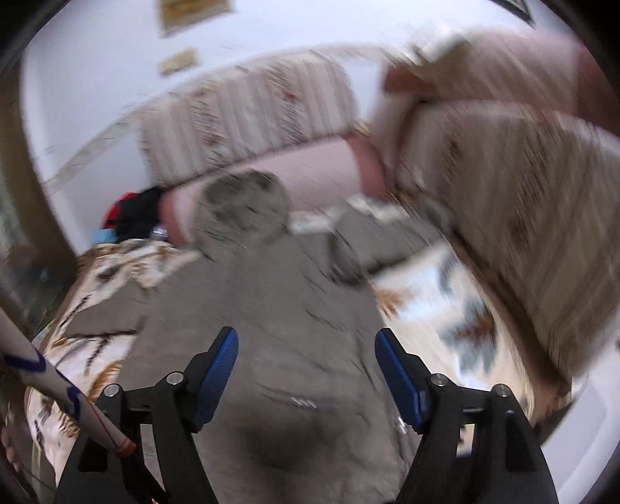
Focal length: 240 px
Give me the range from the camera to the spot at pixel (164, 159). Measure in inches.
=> roughly 26.1 inches
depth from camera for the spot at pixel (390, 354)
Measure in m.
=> roughly 0.093 meters
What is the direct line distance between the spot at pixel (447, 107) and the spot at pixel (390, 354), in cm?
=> roughly 62.8 centimeters
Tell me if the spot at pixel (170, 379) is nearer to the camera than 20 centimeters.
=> yes
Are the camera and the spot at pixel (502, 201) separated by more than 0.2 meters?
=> yes
